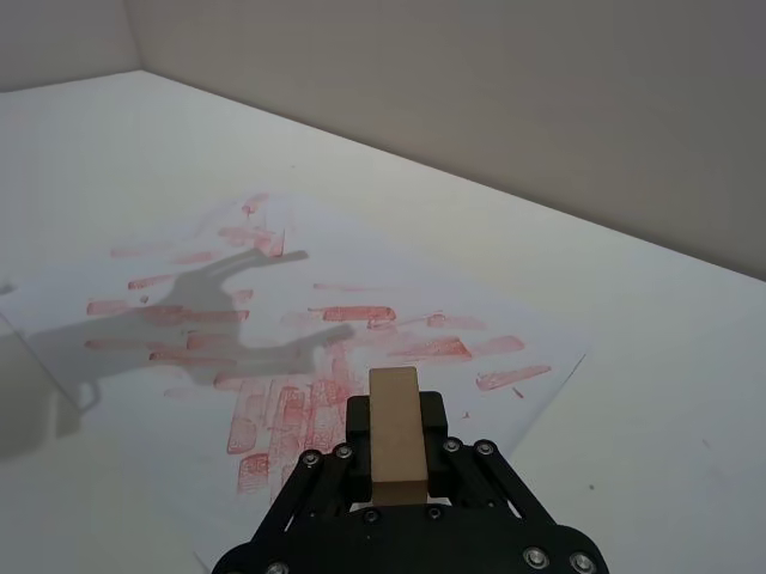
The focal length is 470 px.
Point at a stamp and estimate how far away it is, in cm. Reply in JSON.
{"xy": [396, 462], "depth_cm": 14.2}
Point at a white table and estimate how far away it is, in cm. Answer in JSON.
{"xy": [670, 359], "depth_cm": 26.4}
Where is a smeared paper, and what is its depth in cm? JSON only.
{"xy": [396, 274], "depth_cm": 31.9}
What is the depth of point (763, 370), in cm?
25.8
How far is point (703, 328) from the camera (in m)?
0.283
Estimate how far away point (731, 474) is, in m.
0.212
